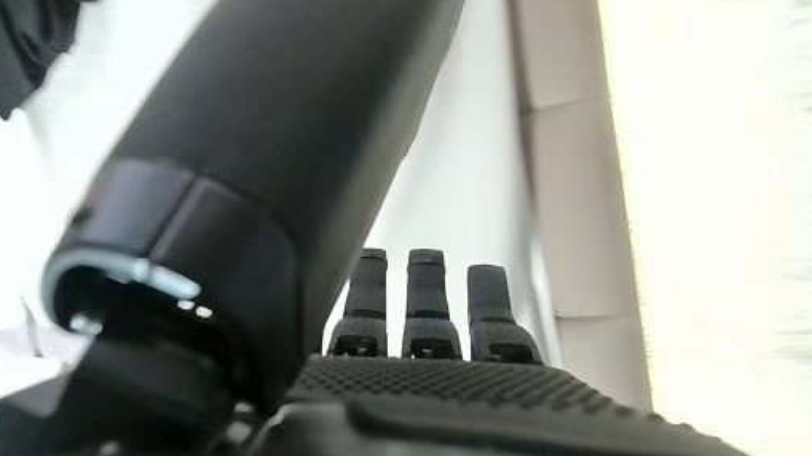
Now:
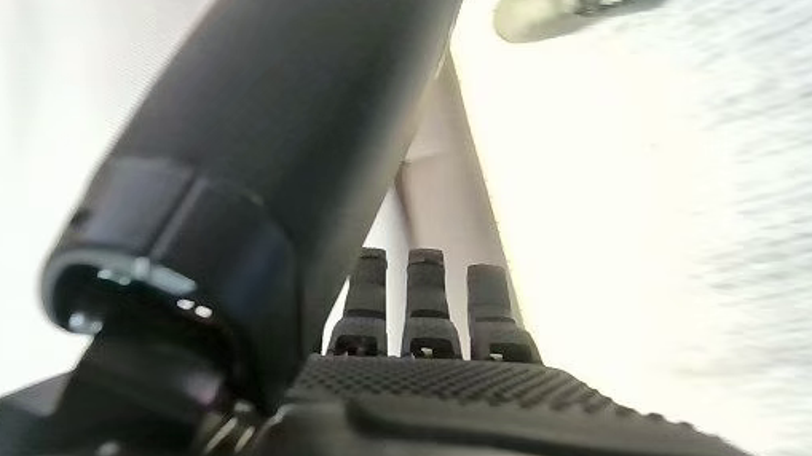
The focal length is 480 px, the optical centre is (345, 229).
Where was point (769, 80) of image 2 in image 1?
out of view
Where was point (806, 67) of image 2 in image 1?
out of view
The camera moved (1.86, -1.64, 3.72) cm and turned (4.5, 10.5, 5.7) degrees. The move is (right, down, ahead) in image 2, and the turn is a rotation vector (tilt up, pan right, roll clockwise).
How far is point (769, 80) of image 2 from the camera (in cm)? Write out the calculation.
Match in image 1: out of view, so can't triangulate
Estimated depth ~ 54.2 cm
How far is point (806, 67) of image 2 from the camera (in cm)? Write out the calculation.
Match in image 1: out of view, so can't triangulate
Estimated depth ~ 52.7 cm
